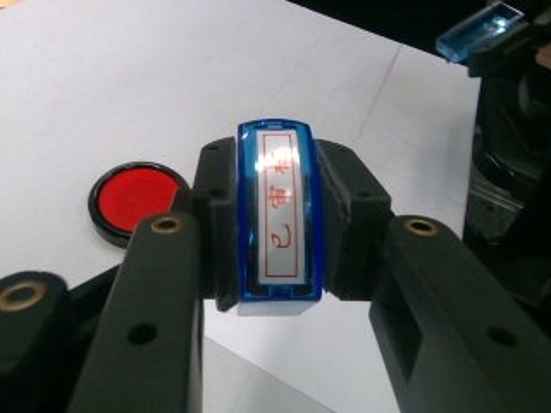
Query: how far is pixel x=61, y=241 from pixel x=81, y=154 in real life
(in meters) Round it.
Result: 0.08m
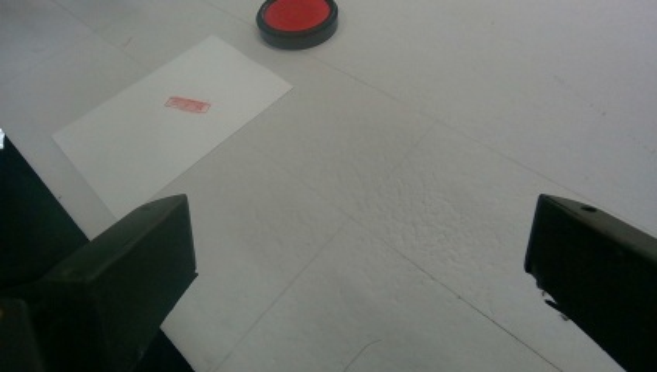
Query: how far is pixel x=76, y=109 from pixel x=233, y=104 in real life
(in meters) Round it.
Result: 0.12m
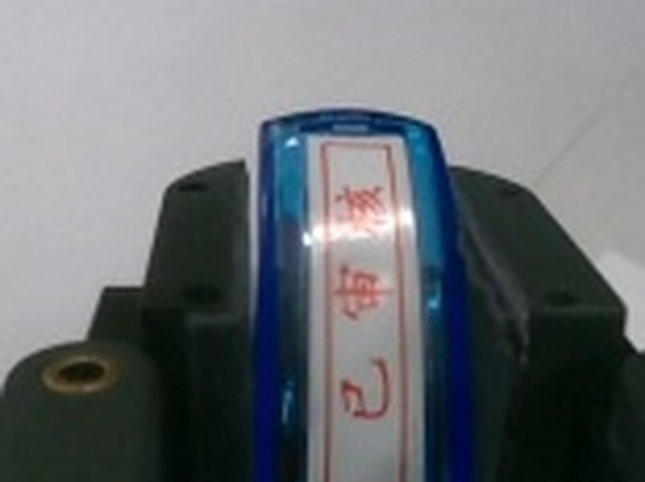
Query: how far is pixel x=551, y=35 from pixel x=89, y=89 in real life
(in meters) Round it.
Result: 0.20m
